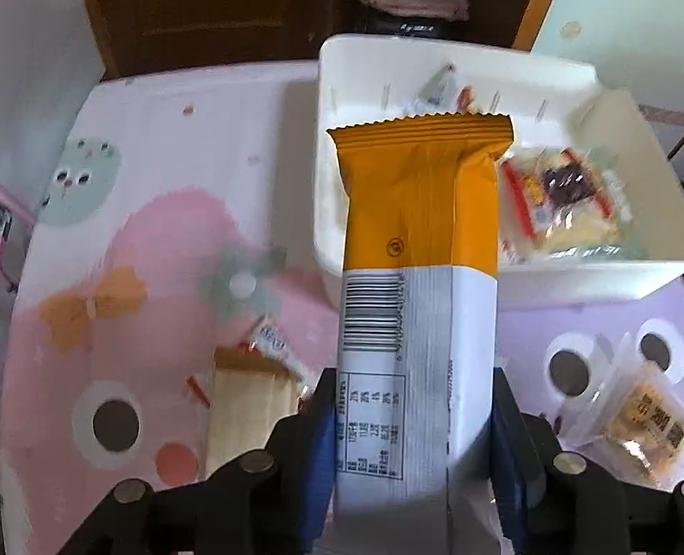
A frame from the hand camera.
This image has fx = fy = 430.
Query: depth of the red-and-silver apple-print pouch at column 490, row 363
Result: No red-and-silver apple-print pouch in view, so I can't say.
Query: I want to know how far the orange-and-white snack bar is from the camera.
Result: 9.7 cm
Query: Depth ordering question: the spot at column 356, row 244 in front of the white bin at column 676, row 211 relative to the camera? True or false?
Result: true
